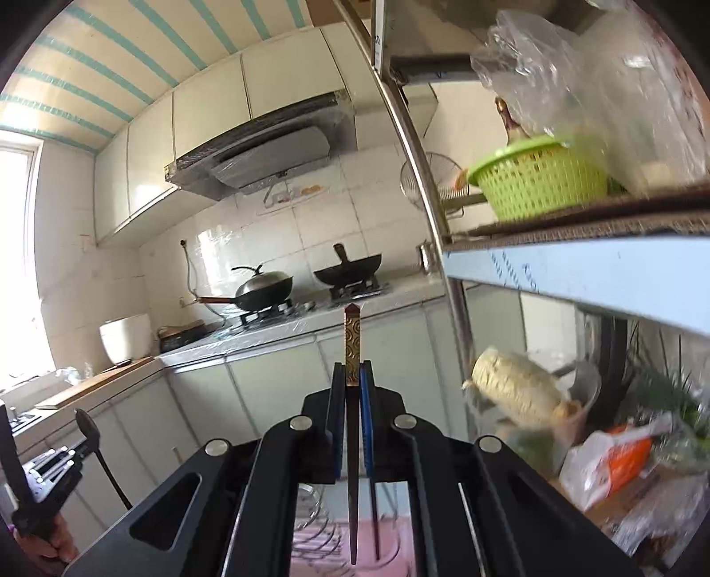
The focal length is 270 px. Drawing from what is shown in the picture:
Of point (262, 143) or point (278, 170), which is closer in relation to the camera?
point (262, 143)

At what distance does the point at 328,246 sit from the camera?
1.45m

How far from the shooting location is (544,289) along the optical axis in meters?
0.17

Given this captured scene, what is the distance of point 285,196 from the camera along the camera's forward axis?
4.670ft

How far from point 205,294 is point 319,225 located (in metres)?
0.83

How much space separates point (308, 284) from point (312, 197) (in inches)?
19.19

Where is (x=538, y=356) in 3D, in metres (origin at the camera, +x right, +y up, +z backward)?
(0.347, -0.102, -0.420)

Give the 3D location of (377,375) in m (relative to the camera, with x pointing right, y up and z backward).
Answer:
(0.086, -0.264, -0.951)

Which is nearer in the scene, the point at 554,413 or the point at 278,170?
the point at 554,413

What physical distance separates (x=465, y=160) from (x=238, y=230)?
49.49 inches

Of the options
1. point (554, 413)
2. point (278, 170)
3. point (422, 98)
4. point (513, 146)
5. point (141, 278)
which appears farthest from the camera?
point (141, 278)

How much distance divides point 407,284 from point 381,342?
24.7 centimetres

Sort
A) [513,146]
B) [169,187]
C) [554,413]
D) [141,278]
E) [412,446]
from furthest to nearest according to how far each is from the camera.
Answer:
[141,278] > [169,187] > [554,413] > [513,146] > [412,446]

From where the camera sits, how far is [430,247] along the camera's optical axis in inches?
46.01

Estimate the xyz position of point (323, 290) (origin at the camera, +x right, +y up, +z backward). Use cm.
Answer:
(-16.4, 6.5, -148.2)

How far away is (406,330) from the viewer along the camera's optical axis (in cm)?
92.1

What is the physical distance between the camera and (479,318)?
2.954 feet

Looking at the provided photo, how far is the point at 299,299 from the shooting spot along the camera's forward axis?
1.50 m

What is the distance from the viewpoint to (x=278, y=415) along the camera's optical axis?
1.00 metres

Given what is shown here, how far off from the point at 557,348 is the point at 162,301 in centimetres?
215.1

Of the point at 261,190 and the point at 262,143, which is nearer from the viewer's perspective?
the point at 262,143

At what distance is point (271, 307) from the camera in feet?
4.10

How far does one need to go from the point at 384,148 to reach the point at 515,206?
4.415ft
